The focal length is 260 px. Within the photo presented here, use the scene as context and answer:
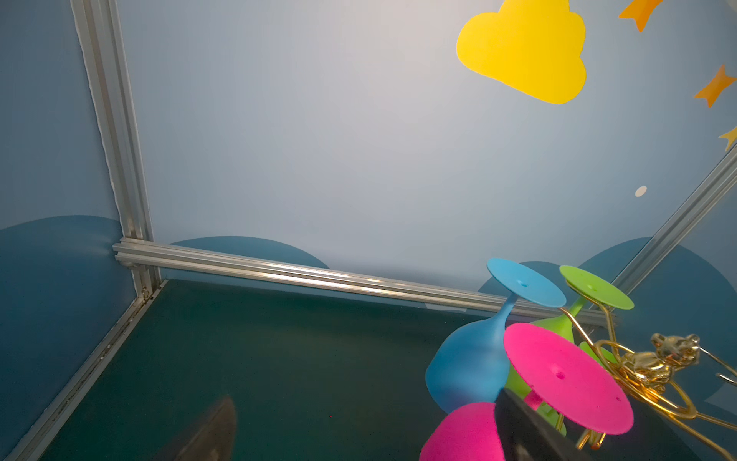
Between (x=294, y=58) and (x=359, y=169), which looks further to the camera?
(x=359, y=169)

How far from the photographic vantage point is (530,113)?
472 mm

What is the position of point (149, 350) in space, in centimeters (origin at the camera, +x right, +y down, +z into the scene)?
(-33.8, 13.8, 41.0)

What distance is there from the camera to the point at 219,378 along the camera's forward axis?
0.405m

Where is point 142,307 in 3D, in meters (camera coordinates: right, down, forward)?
(-0.421, 0.090, 0.494)

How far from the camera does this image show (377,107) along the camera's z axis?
0.437 meters

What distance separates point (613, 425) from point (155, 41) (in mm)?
610

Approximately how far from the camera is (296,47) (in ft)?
1.257

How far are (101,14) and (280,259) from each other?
411 millimetres

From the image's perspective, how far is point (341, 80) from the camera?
411mm

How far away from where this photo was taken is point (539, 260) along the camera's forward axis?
67.2cm

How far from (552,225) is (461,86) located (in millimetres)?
392

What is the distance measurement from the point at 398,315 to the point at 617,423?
492 millimetres

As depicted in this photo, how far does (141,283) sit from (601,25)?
91.4cm

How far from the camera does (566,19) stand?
1.326 ft

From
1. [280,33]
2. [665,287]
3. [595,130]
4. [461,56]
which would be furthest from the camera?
[665,287]

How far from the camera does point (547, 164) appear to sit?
0.531 meters

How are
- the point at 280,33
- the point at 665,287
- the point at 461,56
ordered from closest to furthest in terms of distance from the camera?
the point at 280,33
the point at 461,56
the point at 665,287

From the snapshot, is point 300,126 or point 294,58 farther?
point 300,126

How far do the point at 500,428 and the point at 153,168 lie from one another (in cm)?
57.8

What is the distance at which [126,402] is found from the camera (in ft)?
1.148

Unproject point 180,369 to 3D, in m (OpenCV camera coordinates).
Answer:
(-0.282, 0.162, 0.401)

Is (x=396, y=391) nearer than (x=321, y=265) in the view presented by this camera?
Yes
